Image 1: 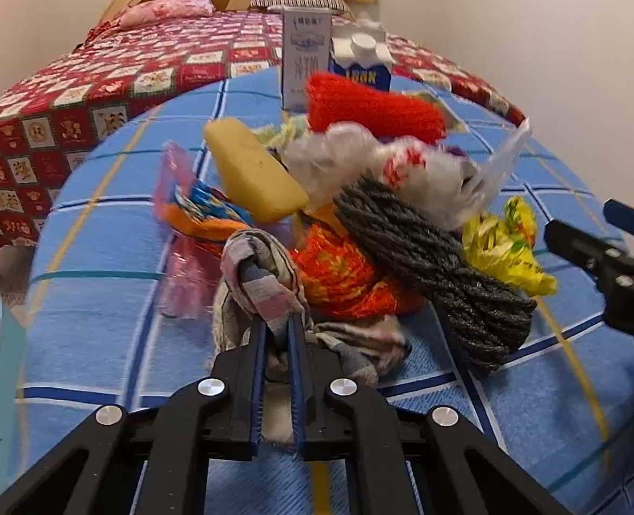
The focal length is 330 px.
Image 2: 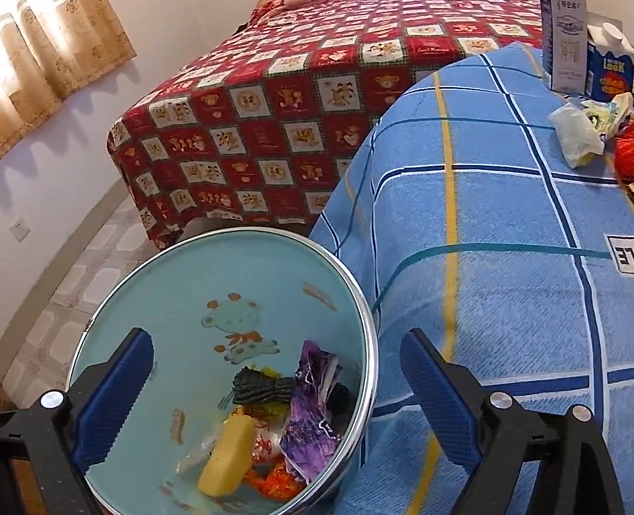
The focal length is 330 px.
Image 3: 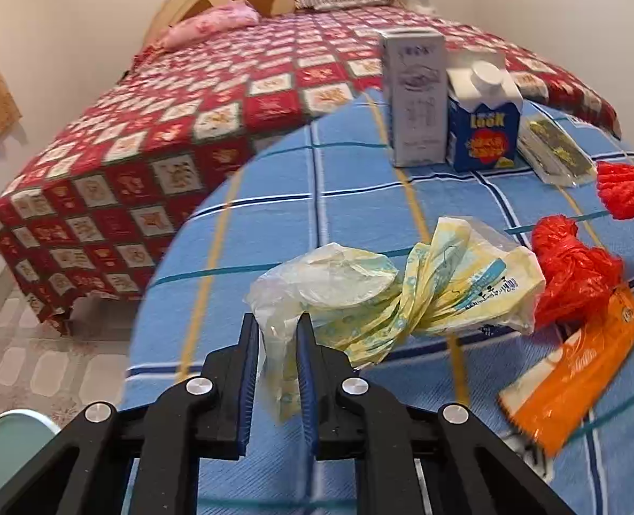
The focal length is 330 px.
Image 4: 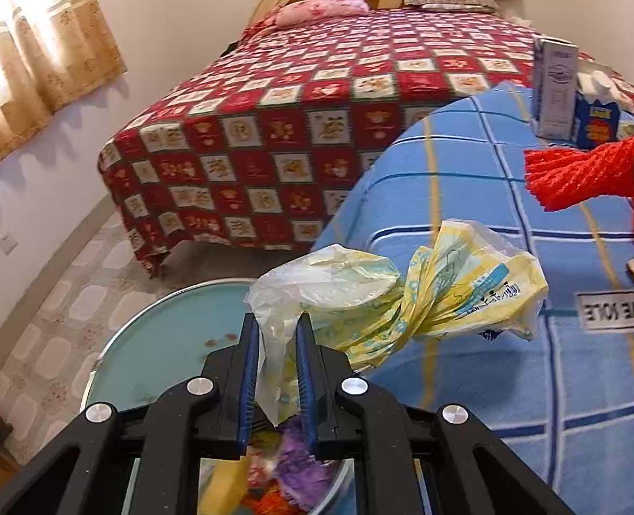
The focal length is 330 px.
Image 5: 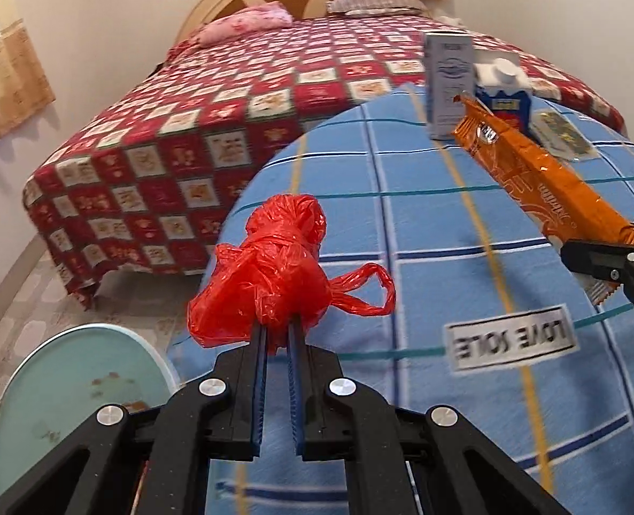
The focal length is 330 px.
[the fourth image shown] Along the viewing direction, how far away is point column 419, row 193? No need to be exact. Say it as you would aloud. twenty-eight centimetres
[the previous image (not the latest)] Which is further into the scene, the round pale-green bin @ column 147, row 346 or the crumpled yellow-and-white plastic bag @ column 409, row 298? the round pale-green bin
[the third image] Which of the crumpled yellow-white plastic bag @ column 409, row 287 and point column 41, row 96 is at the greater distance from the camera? point column 41, row 96
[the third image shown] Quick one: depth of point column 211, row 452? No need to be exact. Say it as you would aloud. six centimetres
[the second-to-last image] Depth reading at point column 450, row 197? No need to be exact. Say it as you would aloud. twenty-seven centimetres
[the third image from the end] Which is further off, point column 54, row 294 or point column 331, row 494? point column 54, row 294
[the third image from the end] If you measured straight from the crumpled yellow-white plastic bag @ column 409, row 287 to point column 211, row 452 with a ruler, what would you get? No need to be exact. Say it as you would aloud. ten centimetres
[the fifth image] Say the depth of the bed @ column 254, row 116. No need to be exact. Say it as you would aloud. fifty-seven centimetres
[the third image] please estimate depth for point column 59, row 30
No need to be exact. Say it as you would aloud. one hundred forty-six centimetres
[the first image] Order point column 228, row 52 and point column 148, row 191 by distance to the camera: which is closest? point column 148, row 191
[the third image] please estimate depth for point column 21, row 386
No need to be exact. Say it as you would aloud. eighty-one centimetres
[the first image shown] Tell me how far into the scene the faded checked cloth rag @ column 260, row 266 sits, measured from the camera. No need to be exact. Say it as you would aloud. thirteen centimetres
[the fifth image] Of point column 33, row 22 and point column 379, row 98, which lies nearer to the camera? point column 379, row 98
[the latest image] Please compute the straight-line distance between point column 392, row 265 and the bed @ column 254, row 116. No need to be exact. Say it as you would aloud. forty-seven centimetres
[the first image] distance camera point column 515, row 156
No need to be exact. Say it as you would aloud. seventeen centimetres
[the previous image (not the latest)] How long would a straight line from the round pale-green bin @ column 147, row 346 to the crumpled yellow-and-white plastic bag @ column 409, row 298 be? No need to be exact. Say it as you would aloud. twenty-four centimetres
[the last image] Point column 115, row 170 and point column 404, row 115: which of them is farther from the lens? point column 115, row 170
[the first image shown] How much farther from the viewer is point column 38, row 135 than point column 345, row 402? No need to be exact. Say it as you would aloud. forty-two centimetres
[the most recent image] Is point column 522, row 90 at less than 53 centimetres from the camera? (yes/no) yes
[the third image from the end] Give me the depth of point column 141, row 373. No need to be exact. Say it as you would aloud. eighteen centimetres
